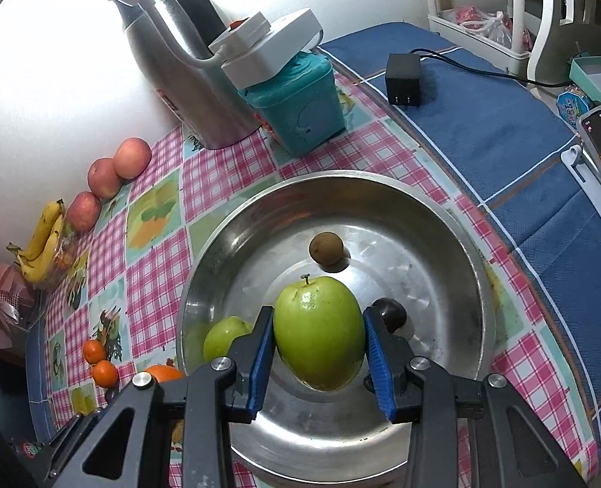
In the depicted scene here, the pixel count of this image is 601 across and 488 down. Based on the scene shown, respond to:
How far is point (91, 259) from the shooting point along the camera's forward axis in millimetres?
357

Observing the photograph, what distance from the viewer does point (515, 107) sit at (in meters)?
0.20

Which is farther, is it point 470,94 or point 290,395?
point 470,94

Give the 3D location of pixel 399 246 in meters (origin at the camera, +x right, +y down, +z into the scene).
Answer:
(0.074, 0.002, 0.190)

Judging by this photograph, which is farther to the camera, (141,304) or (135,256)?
(135,256)

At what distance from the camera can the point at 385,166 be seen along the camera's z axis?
0.743ft

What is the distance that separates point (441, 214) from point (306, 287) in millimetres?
111

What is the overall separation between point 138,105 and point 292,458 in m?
0.52

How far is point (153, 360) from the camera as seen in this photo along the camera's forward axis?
0.764ft

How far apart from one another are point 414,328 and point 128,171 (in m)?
0.46

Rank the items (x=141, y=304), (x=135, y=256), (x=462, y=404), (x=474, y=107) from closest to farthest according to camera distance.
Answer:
(x=462, y=404)
(x=474, y=107)
(x=141, y=304)
(x=135, y=256)

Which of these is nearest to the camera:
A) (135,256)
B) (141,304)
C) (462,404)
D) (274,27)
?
(462,404)

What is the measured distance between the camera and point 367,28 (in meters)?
0.36

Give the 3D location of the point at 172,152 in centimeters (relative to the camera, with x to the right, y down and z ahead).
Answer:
(-20.9, -14.9, 38.1)

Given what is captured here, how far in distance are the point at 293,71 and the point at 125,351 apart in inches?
13.75

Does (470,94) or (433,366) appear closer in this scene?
(433,366)

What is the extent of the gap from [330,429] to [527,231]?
0.21 m

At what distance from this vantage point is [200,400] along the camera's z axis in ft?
0.20

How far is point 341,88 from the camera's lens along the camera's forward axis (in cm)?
29.7

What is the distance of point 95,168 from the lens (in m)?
0.37

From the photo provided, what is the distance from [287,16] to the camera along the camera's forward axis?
0.19 m

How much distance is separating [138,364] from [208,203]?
203 millimetres

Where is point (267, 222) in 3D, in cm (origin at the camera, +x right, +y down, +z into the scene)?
(-2.8, -1.8, 22.7)
